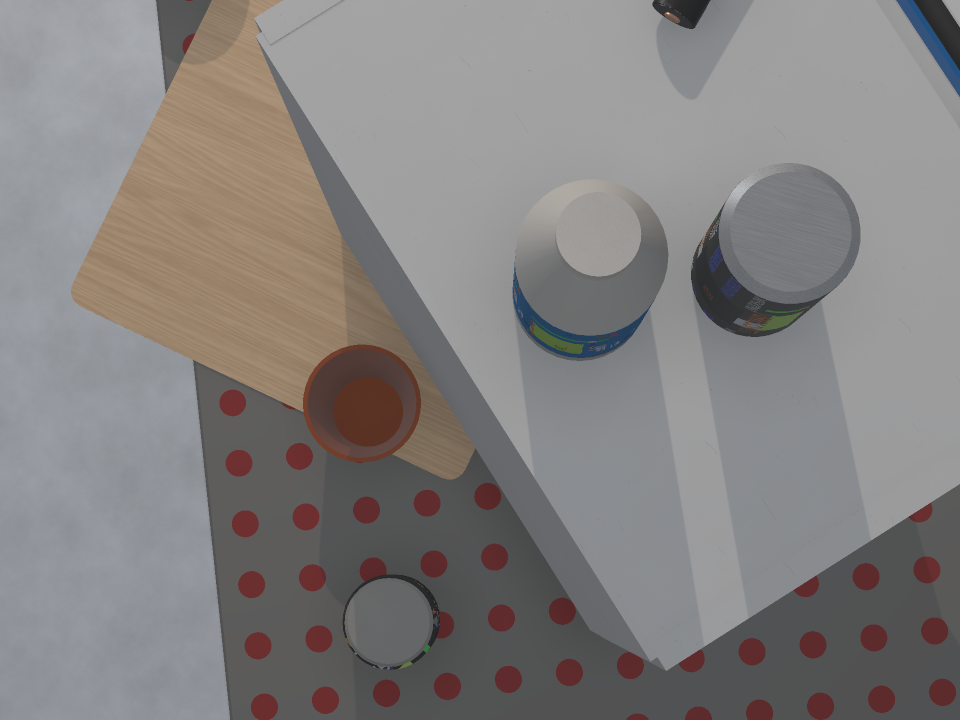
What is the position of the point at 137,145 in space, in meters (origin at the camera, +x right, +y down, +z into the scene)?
(-0.328, -0.205, 2.342)

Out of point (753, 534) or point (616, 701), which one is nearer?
point (753, 534)

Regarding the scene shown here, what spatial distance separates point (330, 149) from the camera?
1.048 metres

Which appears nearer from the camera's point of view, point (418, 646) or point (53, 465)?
point (418, 646)

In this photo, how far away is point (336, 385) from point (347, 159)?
59.5 centimetres

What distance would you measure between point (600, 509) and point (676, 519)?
3.2 centimetres

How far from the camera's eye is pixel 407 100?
1.050 m

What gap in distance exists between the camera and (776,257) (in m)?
0.908

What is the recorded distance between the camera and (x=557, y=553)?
1.336m

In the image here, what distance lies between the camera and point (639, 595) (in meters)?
1.031

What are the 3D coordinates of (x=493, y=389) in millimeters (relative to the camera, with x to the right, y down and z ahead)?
(6, 13, 1038)

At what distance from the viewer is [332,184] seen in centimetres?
124.0

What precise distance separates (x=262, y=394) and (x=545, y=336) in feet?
2.284

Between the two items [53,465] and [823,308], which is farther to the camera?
[53,465]

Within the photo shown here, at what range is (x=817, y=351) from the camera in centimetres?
103.9

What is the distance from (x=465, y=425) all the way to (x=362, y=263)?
0.417 ft

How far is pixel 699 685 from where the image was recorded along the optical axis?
5.373 ft
